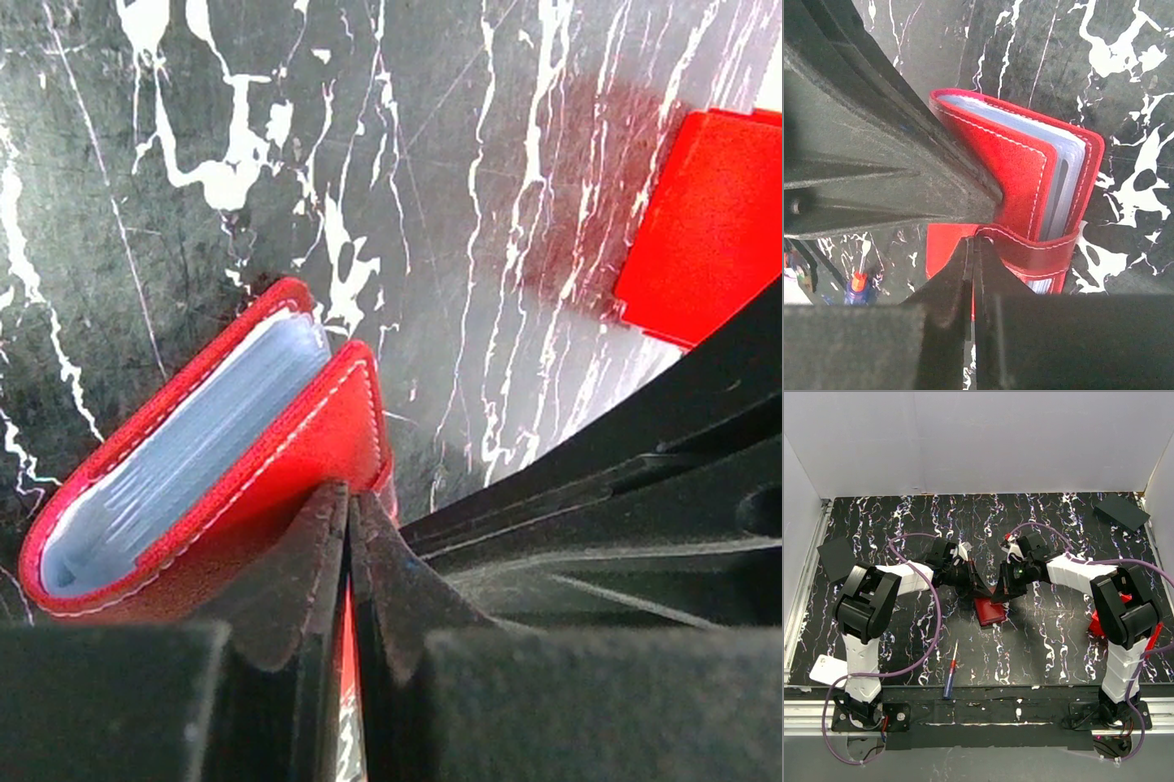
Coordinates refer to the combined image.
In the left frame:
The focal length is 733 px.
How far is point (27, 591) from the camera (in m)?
0.117
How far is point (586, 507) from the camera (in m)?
0.135
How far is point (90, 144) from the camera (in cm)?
10.1
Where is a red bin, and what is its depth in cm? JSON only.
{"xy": [733, 212], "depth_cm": 36.7}
